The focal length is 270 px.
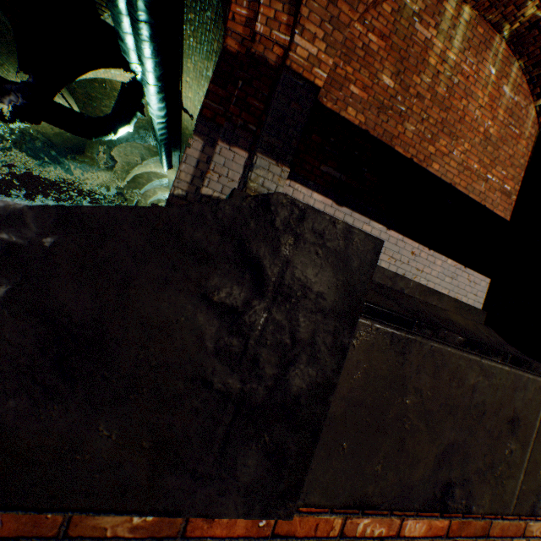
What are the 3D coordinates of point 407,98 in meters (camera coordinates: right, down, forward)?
(1.90, -2.38, 3.75)

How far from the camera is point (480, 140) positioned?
425 centimetres

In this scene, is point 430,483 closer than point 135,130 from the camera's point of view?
Yes

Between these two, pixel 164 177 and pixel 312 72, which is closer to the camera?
pixel 312 72

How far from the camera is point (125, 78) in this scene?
7.38 meters

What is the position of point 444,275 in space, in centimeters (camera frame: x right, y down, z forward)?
(270, 7, 421)

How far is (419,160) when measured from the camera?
12.8 ft

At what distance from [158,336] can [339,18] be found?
392 cm

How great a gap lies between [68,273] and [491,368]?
1.63 m

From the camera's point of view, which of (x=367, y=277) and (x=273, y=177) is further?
(x=273, y=177)

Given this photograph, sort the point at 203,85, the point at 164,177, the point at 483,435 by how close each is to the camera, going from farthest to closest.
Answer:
the point at 164,177, the point at 203,85, the point at 483,435

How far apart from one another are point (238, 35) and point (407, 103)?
2.40m

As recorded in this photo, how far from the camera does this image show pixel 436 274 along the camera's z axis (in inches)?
164

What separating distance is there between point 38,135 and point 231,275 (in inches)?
807

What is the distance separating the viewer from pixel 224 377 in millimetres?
791

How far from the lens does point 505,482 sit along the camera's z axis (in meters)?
1.30

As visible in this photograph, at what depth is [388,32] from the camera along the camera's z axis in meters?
3.57

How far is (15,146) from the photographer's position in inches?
254

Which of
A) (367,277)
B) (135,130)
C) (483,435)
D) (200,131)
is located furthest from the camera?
(135,130)

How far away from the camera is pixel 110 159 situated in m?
19.6

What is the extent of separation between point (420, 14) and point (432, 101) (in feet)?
3.71

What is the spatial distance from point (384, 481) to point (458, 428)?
0.41 metres

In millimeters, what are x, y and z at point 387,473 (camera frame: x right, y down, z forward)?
(457, 794, 1057)
